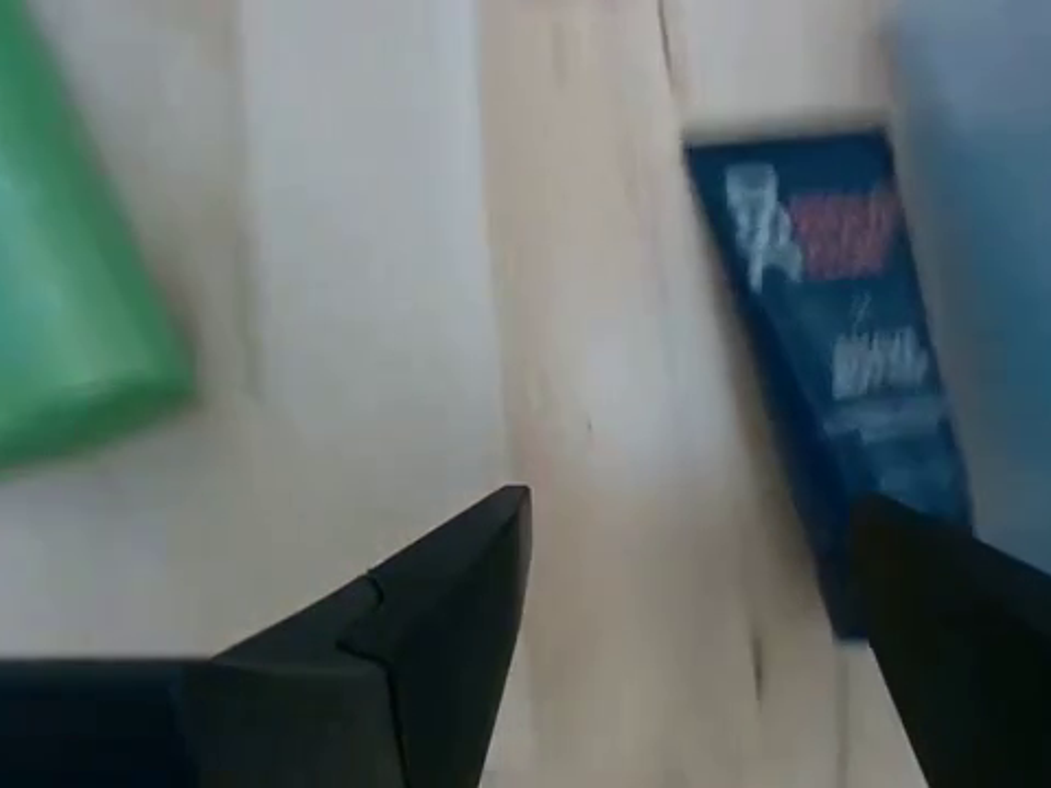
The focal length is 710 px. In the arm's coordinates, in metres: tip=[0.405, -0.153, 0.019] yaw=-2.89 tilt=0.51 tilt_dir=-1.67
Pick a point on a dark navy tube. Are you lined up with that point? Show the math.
Dark navy tube: at (841, 349)
Spot straight below the gripper: (651, 511)
Error right in the image ≈ 0.031 m
Error up in the image ≈ 0.030 m
Image right, in the arm's axes = (cos(yaw), sin(yaw)) = (cos(-2.89), sin(-2.89)) = (-0.969, -0.249)
Image up, in the arm's axes = (-sin(yaw), cos(yaw)) = (0.249, -0.969)
Move = error right × image right + error up × image up = 0.031 × (-0.969, -0.249) + 0.030 × (0.249, -0.969) = (-0.023, -0.037) m
New position = tip + move = (0.405, -0.153) + (-0.023, -0.037) = (0.382, -0.190) m
Length of the move = √((-0.023)² + (-0.037)²) = 0.044 m
Lined up (within 0.02 m)? 0.044 ≥ 0.02, so no
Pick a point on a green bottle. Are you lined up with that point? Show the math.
Green bottle: at (31, 285)
Spot straight below the gripper: (651, 511)
Error right in the image ≈ -0.096 m
Error up in the image ≈ 0.034 m
Image right, in the arm's axes = (cos(yaw), sin(yaw)) = (cos(-2.89), sin(-2.89)) = (-0.969, -0.249)
Image up, in the arm's axes = (-sin(yaw), cos(yaw)) = (0.249, -0.969)
Move = error right × image right + error up × image up = -0.096 × (-0.969, -0.249) + 0.034 × (0.249, -0.969) = (0.101, -0.009) m
New position = tip + move = (0.405, -0.153) + (0.101, -0.009) = (0.506, -0.162) m
Length of the move = √(0.101² + (-0.009)²) = 0.101 m
Lined up (within 0.02 m)? 0.101 ≥ 0.02, so no
